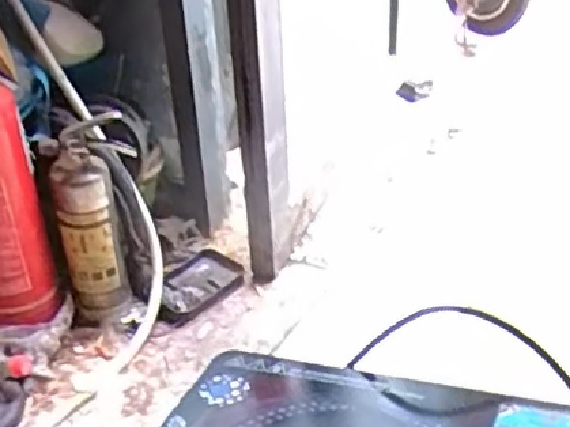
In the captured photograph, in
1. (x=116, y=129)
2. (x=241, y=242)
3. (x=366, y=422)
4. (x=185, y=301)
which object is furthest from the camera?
(x=241, y=242)

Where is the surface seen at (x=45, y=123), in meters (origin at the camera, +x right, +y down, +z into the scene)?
(-0.376, -0.142, 1.334)

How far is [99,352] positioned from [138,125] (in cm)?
38.0

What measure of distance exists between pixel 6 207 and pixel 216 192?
56.4 centimetres

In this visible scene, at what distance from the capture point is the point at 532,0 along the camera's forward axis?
8.061ft

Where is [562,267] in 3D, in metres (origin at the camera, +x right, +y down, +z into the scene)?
(0.713, 0.137, 2.049)

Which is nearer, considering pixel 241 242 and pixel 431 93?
pixel 241 242

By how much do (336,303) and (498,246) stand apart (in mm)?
620

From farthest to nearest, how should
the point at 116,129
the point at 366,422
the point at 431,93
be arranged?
the point at 431,93 → the point at 116,129 → the point at 366,422

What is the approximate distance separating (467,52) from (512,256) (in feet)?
2.697

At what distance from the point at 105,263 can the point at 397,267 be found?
592mm

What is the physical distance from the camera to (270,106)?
1.366 meters

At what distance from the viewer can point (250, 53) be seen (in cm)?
136.4

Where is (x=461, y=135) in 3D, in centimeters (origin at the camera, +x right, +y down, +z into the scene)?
(44.5, -19.7, 203.7)

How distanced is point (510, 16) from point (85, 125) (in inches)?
65.64

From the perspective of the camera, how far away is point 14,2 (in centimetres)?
123.6

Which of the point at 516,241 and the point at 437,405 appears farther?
the point at 516,241

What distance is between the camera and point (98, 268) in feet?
4.392

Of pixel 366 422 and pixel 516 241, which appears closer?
pixel 366 422

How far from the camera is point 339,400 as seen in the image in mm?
549

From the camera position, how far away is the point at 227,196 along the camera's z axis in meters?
1.761

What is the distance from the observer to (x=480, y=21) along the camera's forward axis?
8.010 feet

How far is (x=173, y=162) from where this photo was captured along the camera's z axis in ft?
5.088
